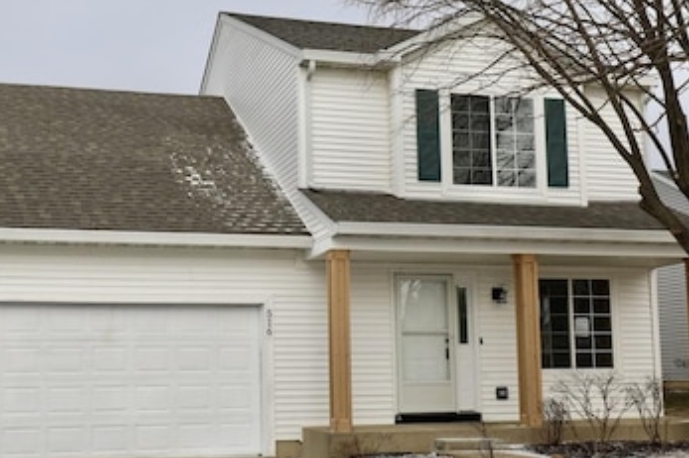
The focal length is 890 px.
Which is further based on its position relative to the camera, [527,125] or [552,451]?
[527,125]

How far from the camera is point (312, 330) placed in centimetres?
1202

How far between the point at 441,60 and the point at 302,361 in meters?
4.83

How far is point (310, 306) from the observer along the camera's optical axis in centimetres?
1206

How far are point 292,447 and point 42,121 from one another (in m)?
6.64

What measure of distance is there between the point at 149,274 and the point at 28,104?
5.07 meters

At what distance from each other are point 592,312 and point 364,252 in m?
4.01

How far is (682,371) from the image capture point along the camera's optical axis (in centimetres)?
1984

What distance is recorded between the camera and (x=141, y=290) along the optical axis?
11306 millimetres

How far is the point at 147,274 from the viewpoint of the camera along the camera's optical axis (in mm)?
11366

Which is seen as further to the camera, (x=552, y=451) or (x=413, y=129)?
(x=413, y=129)

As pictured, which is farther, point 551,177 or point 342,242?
point 551,177

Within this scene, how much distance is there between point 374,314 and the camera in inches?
480

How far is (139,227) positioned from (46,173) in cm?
193

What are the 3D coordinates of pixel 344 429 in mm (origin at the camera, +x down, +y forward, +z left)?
(2435, 10704, 0)

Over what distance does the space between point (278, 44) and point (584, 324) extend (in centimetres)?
614

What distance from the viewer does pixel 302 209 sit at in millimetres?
12305

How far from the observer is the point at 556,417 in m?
11.5

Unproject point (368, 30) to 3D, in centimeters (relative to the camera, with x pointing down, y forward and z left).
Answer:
(-345, 1586, -39)

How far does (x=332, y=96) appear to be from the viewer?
1294cm

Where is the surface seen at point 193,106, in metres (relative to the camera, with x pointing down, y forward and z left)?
(-2.25, 16.16, 2.76)
